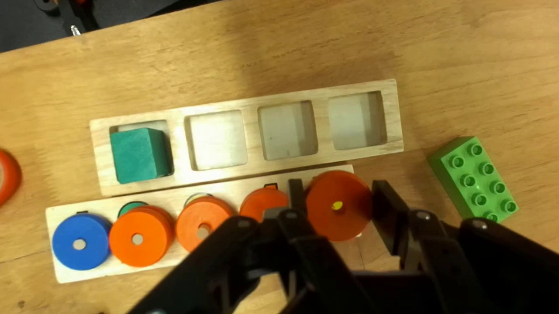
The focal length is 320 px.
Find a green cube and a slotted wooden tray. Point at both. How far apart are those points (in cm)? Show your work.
Green cube: at (136, 155), depth ≈ 19.5 cm
Slotted wooden tray: at (251, 131), depth ≈ 22.3 cm
Difference in the image plane ≈ 6.9 cm
Depth difference = 22.3 − 19.5 = 2.8 cm
Distance = √(difference in the image plane² + depth difference²) = √(6.9² + 2.8²) = 7.4 cm
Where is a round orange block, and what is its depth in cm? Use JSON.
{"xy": [339, 224], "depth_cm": 15.4}
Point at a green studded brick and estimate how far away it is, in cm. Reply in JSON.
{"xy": [473, 178], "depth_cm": 22.1}
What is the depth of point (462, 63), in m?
0.244
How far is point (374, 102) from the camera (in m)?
0.232
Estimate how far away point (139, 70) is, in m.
0.229
